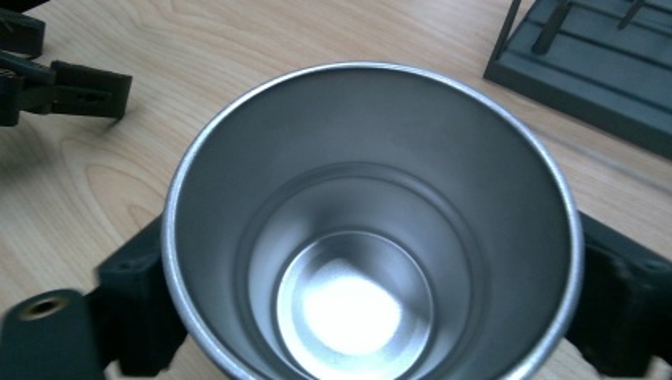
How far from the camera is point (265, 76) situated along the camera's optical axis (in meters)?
0.21

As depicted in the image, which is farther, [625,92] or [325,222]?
[625,92]

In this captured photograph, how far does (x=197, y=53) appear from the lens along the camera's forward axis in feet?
0.74

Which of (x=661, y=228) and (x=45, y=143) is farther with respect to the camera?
(x=45, y=143)

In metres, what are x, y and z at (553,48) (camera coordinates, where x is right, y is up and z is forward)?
(0.121, 0.079, 0.190)

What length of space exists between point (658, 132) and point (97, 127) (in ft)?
0.96

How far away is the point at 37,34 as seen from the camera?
222 mm

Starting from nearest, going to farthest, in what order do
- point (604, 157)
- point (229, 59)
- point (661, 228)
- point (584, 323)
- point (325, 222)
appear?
point (584, 323) < point (325, 222) < point (661, 228) < point (604, 157) < point (229, 59)

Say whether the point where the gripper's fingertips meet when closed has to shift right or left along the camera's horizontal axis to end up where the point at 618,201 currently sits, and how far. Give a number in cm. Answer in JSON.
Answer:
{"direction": "right", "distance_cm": 12.3}

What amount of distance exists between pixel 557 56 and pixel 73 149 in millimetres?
268

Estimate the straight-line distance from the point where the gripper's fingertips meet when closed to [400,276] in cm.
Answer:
2.7

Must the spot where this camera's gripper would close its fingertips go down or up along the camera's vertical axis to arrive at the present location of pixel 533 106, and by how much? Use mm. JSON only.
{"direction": "up", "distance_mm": 53}

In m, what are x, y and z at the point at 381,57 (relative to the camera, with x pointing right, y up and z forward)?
(0.029, 0.084, 0.220)

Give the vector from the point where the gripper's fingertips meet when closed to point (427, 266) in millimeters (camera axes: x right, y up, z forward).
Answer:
(21, -18, -2)

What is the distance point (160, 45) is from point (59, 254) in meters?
0.15

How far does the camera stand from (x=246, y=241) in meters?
0.09

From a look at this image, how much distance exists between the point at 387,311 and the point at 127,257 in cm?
7.9

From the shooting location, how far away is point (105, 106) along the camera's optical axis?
7.12 inches

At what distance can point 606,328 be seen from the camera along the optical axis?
6.4cm

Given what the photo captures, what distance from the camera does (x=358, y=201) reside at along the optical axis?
0.366 ft

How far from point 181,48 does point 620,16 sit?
0.26 m

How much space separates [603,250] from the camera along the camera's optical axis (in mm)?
65

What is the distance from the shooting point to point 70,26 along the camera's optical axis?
24.8 cm

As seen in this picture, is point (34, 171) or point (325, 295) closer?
point (325, 295)

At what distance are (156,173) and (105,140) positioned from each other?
4.2 centimetres

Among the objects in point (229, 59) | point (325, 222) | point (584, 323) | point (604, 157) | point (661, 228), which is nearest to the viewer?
point (584, 323)

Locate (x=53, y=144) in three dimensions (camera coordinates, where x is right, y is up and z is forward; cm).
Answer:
(-15.5, 2.5, 18.7)
